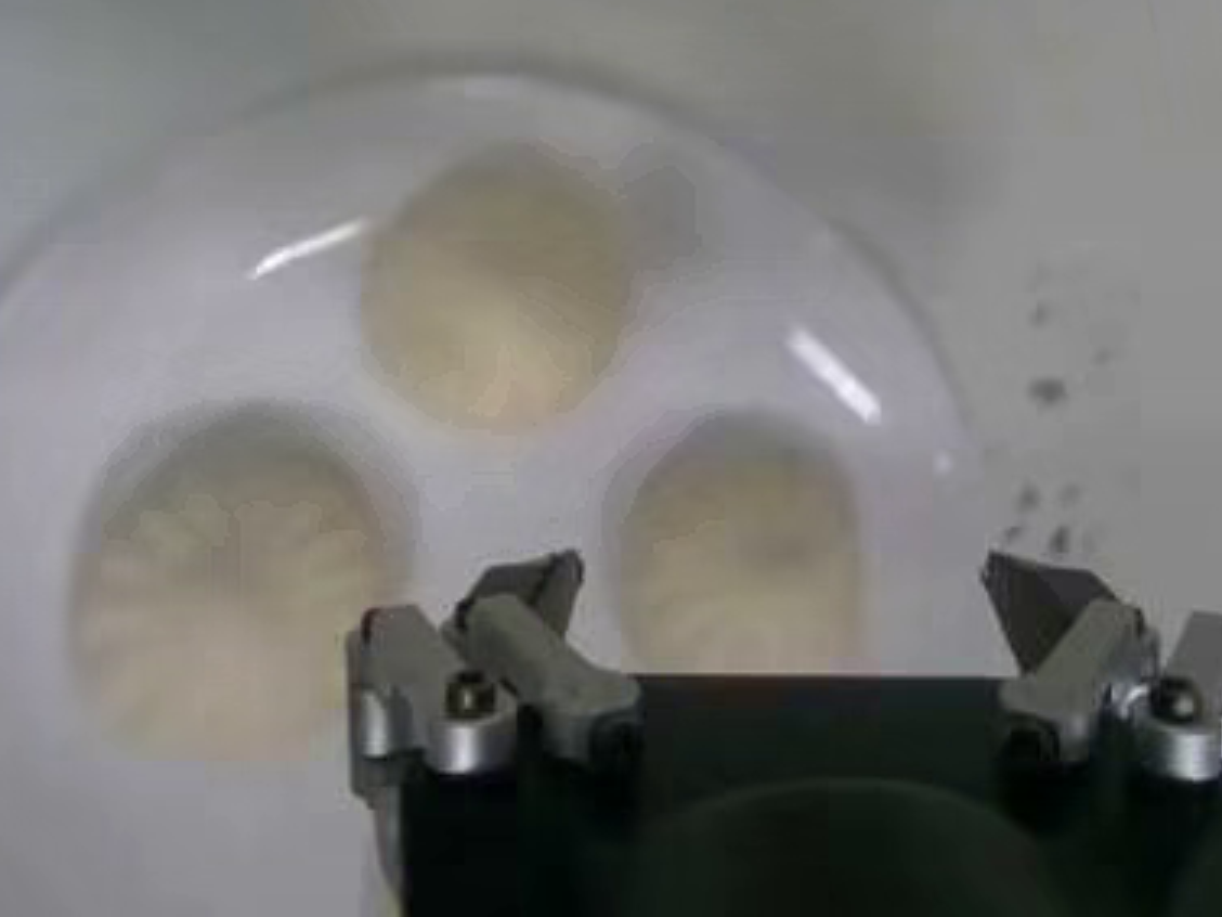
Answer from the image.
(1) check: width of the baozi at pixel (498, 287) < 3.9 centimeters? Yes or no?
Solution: no
